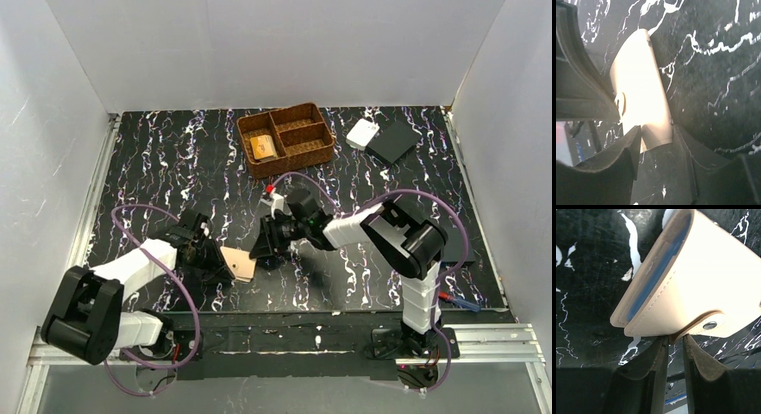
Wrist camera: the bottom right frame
[request] In image terms, is the card holder at (700,281) left of the end effector? Answer yes or no.
[reply] no
